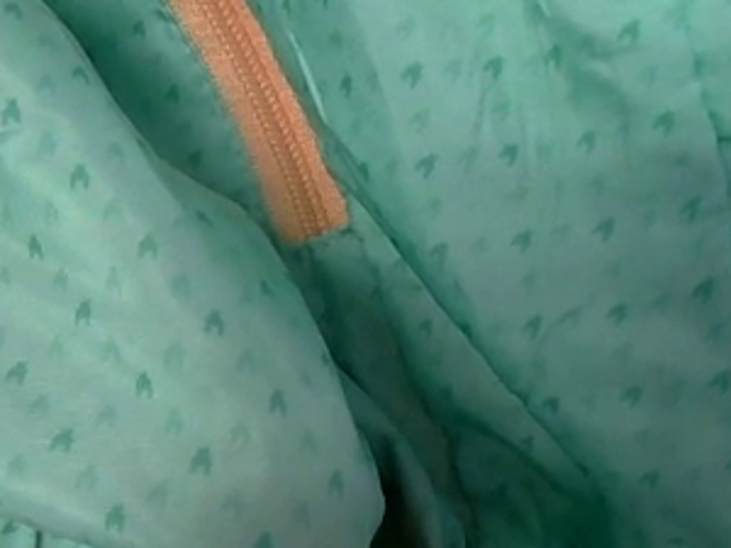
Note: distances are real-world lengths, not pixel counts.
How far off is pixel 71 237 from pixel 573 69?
0.061m

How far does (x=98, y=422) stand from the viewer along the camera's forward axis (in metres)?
0.109

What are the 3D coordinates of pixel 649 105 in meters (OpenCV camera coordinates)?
(0.030, -0.018, 0.104)

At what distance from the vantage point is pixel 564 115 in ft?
0.358

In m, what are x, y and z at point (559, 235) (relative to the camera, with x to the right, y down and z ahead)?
(0.022, -0.004, 0.110)

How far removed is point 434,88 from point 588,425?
43mm

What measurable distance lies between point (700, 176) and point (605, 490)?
3.8cm

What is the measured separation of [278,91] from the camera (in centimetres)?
12.5

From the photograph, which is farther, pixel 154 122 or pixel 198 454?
pixel 154 122

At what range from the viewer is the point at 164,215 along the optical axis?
0.384 feet

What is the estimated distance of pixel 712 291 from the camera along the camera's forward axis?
103mm

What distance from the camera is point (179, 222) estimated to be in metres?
0.117

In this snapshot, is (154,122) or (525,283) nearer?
(525,283)

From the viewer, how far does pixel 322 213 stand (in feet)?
0.412

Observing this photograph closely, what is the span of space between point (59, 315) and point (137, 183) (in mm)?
18

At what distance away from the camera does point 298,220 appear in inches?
5.00

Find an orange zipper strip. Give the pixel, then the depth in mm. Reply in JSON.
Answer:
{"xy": [215, 42], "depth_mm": 127}
